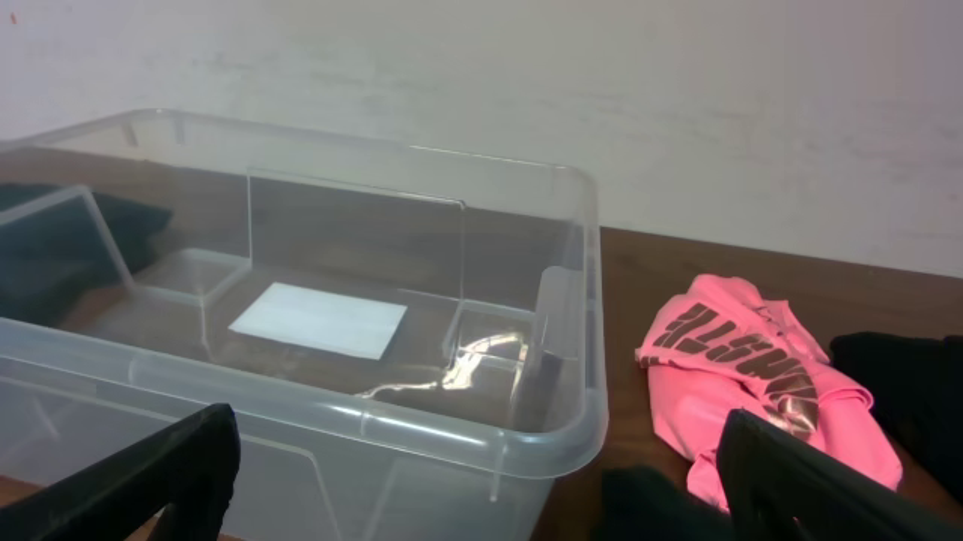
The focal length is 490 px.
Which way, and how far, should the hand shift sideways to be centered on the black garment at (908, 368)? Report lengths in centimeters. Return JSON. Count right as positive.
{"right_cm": 31.7}

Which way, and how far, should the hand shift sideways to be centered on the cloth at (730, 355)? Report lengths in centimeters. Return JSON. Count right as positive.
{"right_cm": 17.3}

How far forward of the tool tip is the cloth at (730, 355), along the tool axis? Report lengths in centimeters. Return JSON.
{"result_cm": 20.8}

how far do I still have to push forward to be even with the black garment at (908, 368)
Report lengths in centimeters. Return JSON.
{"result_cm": 22.5}

